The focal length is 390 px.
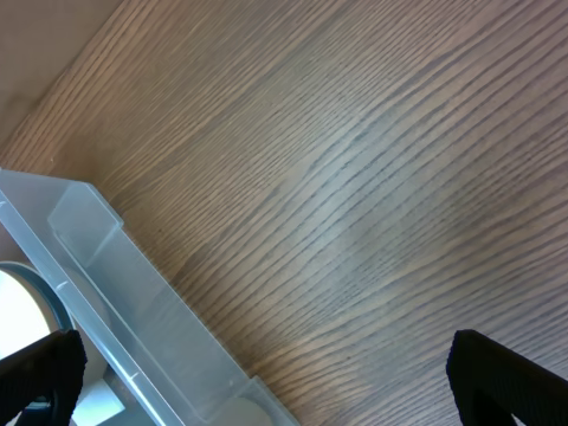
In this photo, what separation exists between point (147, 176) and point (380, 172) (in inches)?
8.91

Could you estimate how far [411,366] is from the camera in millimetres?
320

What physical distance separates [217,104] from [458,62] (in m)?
0.203

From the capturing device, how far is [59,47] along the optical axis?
38.0 cm

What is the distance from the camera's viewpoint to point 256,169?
0.348 m

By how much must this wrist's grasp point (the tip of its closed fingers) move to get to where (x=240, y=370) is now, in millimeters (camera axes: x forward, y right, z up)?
(270, -35, -116)

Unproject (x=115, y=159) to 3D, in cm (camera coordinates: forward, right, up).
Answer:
(39.2, -17.7, 5.6)

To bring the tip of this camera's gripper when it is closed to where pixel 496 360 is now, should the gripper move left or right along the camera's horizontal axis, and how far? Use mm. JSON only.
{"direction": "right", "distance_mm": 49}

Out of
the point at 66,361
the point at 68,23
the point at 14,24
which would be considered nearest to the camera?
the point at 66,361

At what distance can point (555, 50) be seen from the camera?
0.279 meters

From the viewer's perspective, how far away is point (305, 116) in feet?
1.090

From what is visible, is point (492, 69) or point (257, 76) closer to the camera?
point (492, 69)

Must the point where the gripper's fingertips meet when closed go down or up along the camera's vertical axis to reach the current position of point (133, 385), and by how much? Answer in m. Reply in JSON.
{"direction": "down", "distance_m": 0.079}

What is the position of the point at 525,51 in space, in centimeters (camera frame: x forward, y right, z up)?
(28.4, 17.4, 11.6)

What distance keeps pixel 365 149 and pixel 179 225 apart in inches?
7.48

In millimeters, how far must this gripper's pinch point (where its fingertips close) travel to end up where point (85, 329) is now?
216

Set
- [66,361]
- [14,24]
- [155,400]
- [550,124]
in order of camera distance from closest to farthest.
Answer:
1. [66,361]
2. [155,400]
3. [550,124]
4. [14,24]

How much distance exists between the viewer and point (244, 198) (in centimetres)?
35.3

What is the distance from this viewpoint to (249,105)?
34.7cm

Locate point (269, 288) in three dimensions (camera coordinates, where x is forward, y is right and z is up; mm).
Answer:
(351, -14, -69)

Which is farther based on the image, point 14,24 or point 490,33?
point 14,24

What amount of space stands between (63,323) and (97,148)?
0.597 feet

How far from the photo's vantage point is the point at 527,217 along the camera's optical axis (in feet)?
0.953

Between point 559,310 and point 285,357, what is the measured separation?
21.6 cm

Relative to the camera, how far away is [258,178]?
0.348m

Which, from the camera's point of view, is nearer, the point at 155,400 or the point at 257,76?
the point at 155,400

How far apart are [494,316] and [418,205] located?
0.330 feet
